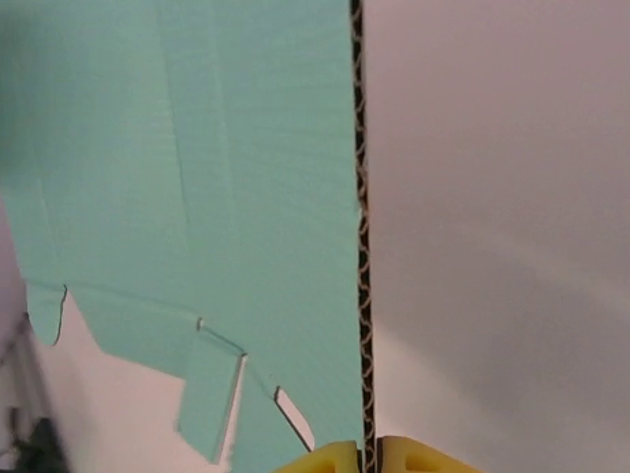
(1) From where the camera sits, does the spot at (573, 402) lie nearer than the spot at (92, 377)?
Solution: yes
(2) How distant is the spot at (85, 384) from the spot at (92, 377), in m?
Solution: 0.013 m
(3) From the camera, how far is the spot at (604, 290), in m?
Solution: 0.228 m
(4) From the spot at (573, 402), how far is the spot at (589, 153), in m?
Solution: 0.123 m
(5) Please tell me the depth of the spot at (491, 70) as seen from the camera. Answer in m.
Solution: 0.327 m
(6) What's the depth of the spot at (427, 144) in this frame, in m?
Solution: 0.342 m
